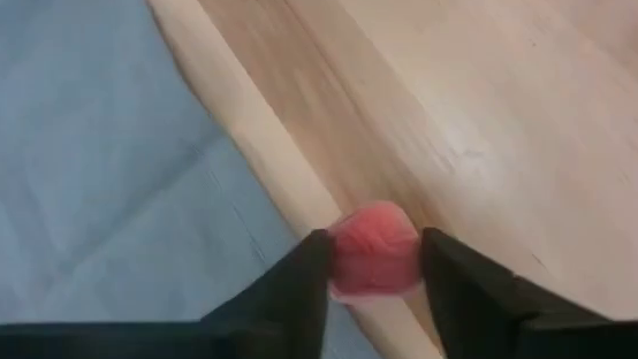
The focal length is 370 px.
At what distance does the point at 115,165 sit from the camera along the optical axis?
0.498ft

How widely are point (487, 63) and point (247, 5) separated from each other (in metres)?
0.092

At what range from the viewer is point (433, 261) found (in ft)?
0.300

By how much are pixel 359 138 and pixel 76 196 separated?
0.116 m

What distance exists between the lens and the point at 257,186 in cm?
13.8

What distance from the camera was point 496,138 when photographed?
120mm

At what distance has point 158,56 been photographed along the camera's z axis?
15.1cm

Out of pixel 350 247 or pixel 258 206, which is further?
pixel 258 206

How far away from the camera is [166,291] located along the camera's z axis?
0.468 feet

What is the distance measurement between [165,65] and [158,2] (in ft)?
0.090

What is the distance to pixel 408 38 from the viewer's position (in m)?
0.130

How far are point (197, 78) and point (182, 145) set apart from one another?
0.087 feet

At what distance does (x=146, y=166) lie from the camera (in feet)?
0.487

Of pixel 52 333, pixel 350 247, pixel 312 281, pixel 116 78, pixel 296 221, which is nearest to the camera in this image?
pixel 52 333

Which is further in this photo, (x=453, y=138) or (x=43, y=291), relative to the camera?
(x=43, y=291)

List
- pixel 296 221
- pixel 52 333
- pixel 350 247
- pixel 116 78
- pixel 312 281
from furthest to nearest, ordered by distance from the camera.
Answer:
pixel 116 78 → pixel 296 221 → pixel 350 247 → pixel 312 281 → pixel 52 333

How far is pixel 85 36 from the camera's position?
0.525 feet

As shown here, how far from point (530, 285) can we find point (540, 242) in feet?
0.188

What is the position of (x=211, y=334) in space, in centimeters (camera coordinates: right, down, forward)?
(-1.0, 1.4, 3.5)

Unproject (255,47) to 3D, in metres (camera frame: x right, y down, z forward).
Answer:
(-0.024, -0.050, 0.143)

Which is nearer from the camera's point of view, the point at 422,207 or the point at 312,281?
the point at 312,281

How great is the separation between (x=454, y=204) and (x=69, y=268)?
0.150m

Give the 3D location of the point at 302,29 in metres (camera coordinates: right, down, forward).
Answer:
(-0.006, -0.056, 0.139)
